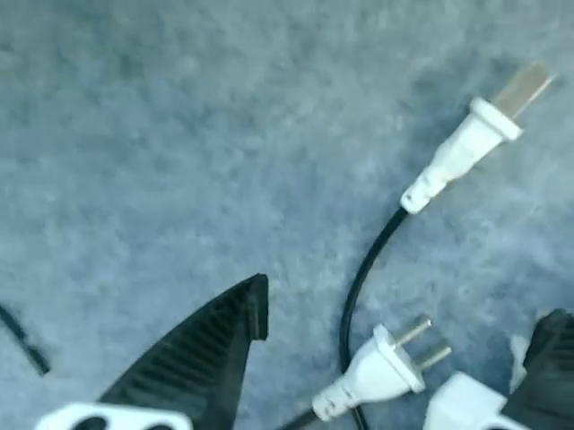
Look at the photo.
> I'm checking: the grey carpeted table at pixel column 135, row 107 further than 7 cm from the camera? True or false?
True
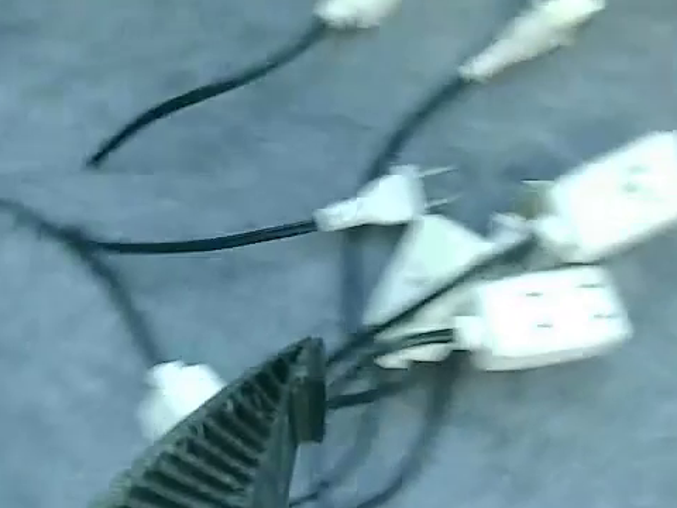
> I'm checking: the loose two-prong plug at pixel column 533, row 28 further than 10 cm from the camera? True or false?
True
